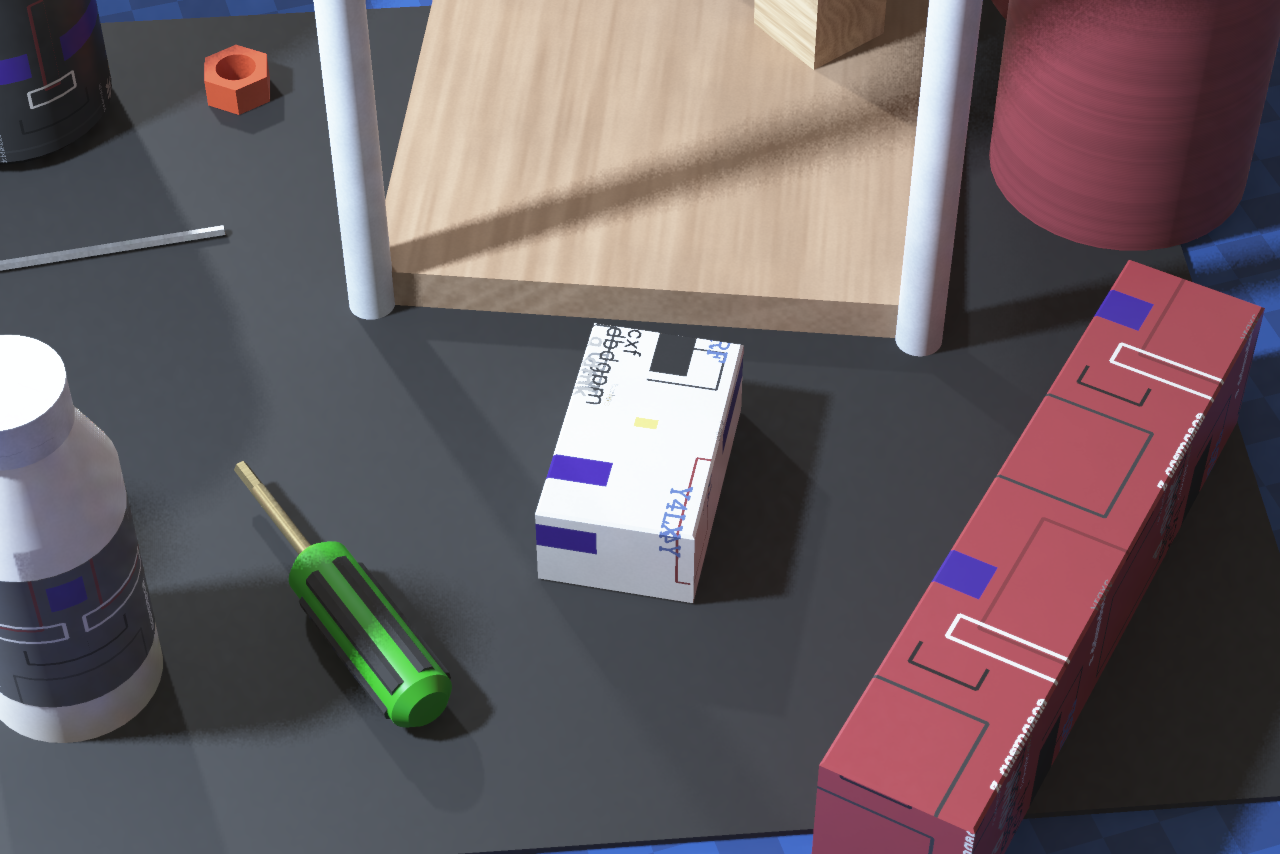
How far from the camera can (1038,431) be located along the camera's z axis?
0.660 m

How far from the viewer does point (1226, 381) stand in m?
0.676

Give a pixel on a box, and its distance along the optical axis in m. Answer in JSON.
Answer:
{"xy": [640, 463], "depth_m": 0.678}

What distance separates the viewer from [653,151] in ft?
2.564

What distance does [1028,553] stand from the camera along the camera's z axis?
0.633 meters

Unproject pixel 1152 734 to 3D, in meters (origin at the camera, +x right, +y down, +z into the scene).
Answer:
(0.128, 0.077, 0.653)

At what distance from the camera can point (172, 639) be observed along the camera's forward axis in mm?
674

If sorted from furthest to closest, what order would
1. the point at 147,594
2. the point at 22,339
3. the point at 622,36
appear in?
the point at 622,36 → the point at 147,594 → the point at 22,339

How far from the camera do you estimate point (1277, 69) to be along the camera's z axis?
831 mm

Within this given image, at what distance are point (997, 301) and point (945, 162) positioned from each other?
8.0 cm

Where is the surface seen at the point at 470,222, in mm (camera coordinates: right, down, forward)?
(-49, -60, 761)

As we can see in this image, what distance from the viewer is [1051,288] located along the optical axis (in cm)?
76.1

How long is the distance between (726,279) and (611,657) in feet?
0.426

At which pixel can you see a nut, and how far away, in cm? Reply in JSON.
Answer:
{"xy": [237, 79], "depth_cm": 82.5}

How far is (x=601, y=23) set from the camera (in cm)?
82.3

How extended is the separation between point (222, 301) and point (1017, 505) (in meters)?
0.249

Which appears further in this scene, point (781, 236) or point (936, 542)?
point (781, 236)

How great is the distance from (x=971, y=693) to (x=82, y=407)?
272mm

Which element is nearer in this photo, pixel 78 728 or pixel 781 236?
pixel 78 728
